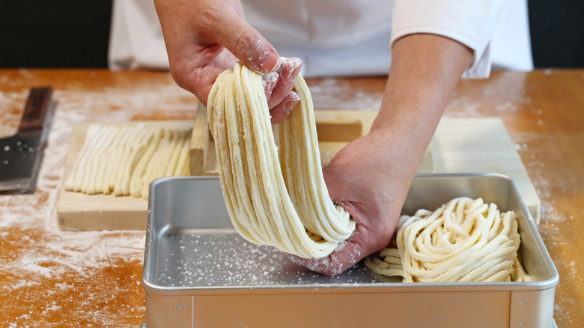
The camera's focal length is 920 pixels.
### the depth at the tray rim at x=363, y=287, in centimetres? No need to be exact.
~61 cm

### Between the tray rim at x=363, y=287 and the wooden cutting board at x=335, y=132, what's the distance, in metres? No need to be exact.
~0.28 m

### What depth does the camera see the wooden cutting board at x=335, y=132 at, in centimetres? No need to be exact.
~87 cm

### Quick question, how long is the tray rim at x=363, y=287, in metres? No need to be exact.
~0.27 m

